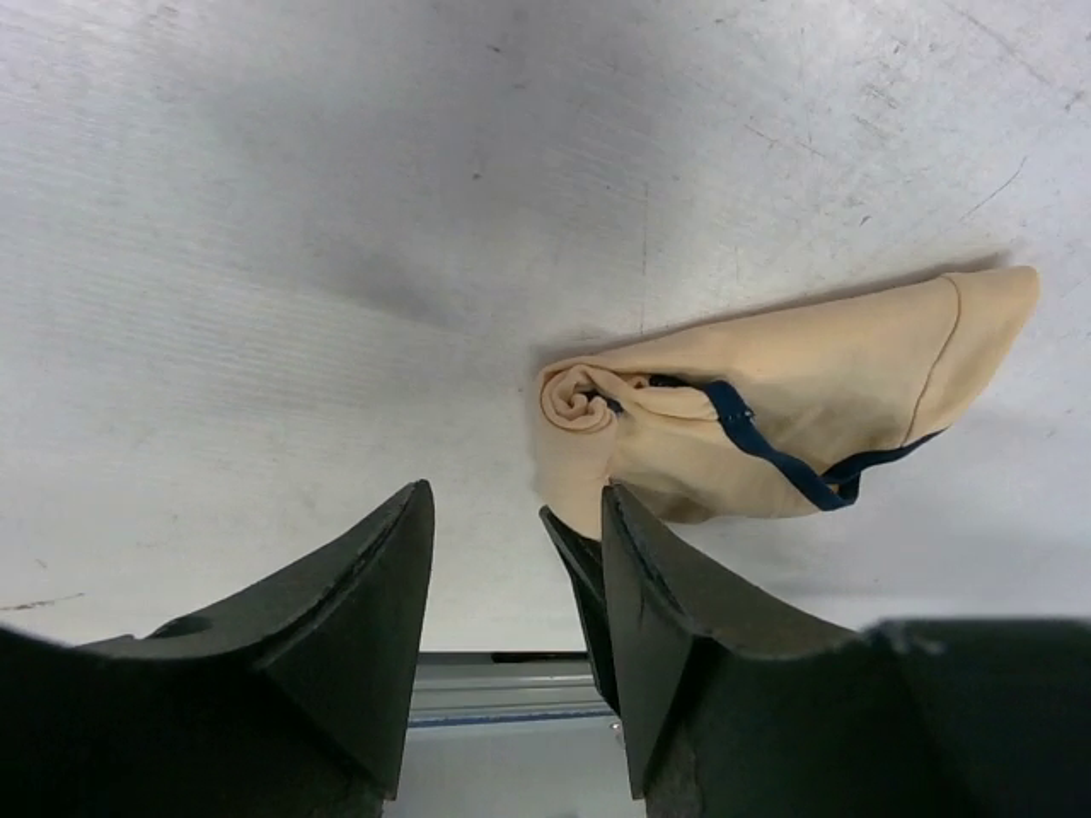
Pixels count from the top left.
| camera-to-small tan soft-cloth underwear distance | 21 centimeters. |
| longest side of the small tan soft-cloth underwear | 15 centimeters. |
